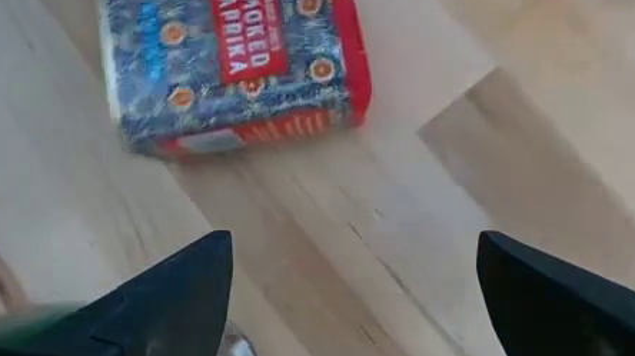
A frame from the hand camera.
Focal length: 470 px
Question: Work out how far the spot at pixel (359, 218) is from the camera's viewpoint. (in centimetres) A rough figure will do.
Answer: 19 cm

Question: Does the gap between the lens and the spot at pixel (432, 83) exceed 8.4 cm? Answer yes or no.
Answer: Yes

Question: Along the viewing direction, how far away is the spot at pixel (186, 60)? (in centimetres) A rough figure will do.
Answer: 14 cm

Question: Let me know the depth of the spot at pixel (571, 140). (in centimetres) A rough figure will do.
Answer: 18 cm

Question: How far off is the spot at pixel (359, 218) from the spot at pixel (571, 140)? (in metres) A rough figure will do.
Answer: 0.09 m

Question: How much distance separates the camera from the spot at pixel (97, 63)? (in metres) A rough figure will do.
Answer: 0.20 m

